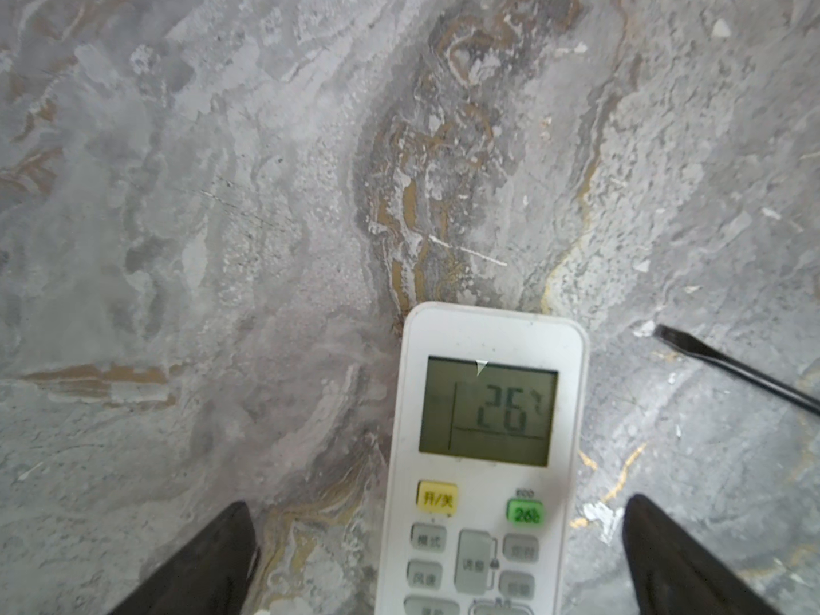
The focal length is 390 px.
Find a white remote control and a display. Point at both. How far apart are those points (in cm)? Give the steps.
White remote control: pixel (491, 374), depth: about 11.4 cm
Display: pixel (488, 412), depth: about 11.5 cm
Gap in the image plane: about 1.1 cm
Depth gap = 11.5 - 11.4 = 0.1 cm
Straight-line distance = sqrt(gap in the image plane^2 + depth gap^2) = sqrt(1.1^2 + 0.1^2) = 1.1 cm
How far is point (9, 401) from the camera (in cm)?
12.9
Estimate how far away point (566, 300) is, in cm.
12.8
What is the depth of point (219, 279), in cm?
12.8
